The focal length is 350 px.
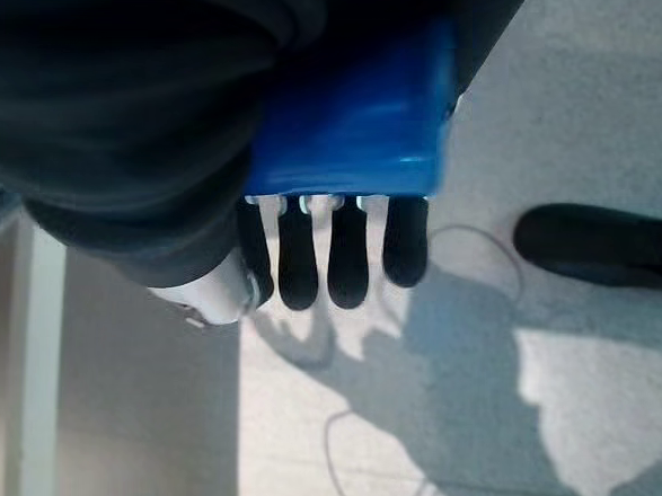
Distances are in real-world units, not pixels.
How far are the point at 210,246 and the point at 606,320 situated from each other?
1.339 ft

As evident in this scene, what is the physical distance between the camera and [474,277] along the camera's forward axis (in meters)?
0.388

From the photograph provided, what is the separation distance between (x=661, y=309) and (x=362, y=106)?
0.411 m

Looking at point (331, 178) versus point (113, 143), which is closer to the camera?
point (113, 143)

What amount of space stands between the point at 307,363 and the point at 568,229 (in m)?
0.301

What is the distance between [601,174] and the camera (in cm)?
36.6

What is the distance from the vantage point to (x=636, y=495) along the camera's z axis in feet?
1.077

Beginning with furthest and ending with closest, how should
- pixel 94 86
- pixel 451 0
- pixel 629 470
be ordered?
pixel 629 470, pixel 451 0, pixel 94 86

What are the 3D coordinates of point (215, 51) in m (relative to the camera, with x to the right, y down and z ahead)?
(-0.015, -0.026, 0.047)

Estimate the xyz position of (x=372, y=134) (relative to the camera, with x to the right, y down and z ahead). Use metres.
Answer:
(0.008, -0.023, 0.074)

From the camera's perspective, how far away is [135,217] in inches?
2.12

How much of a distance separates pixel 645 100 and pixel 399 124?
16.63 inches

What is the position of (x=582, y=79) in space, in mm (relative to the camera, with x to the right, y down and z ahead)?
(250, -168, 379)

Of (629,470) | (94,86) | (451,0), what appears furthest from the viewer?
(629,470)

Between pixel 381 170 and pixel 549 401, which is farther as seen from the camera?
pixel 549 401

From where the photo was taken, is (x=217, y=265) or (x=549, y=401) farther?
(x=549, y=401)

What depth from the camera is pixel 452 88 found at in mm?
78

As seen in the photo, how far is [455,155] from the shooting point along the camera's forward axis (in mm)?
406

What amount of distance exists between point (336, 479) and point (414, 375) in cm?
14.8

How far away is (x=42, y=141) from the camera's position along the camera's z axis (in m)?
0.040

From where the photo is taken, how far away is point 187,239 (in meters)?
0.063

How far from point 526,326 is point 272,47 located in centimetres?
39.2

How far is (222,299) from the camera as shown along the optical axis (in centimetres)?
9.1
